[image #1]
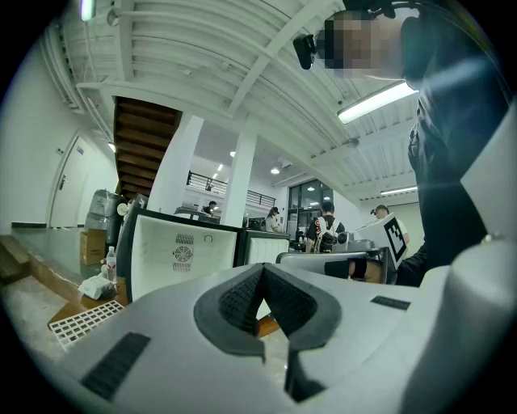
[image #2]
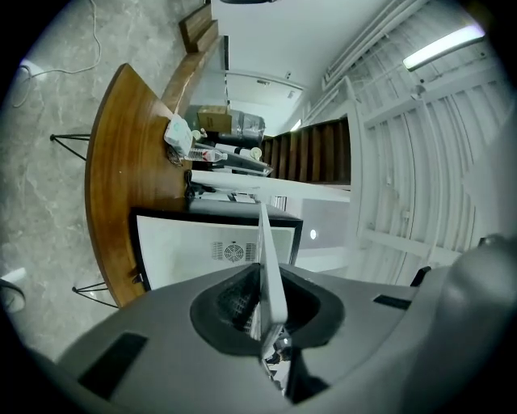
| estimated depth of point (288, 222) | 0.30 m |
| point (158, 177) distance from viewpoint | 0.37 m |
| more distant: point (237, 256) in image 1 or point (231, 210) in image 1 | point (231, 210) in image 1 |
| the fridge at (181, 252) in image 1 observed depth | 0.53 m |
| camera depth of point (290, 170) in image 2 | 2.61 m |
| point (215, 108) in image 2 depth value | 1.46 m |
